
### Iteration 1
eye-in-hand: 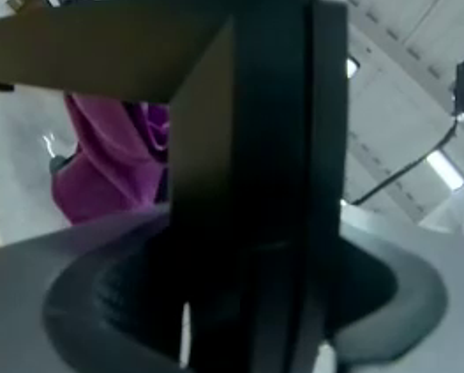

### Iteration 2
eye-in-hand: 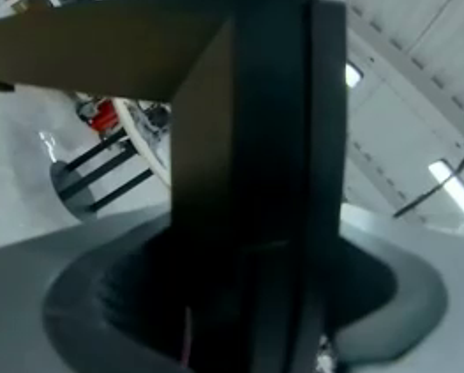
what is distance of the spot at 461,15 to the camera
1.1 meters
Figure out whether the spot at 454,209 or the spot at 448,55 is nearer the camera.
the spot at 448,55
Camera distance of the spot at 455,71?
1.5 meters
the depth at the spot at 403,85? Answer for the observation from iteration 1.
1.9 meters
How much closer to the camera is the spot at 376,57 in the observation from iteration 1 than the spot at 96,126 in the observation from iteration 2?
1.1 meters
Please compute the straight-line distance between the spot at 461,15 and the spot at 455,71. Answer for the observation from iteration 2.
0.5 meters
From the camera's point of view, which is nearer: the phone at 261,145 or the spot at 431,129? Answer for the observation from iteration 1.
the phone at 261,145
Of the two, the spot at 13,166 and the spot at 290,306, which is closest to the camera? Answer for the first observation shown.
the spot at 290,306
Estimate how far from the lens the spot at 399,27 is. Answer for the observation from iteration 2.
1.6 meters
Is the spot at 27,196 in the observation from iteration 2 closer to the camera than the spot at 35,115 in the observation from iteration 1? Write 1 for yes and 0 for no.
1
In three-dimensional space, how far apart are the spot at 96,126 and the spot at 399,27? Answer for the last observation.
3.4 meters
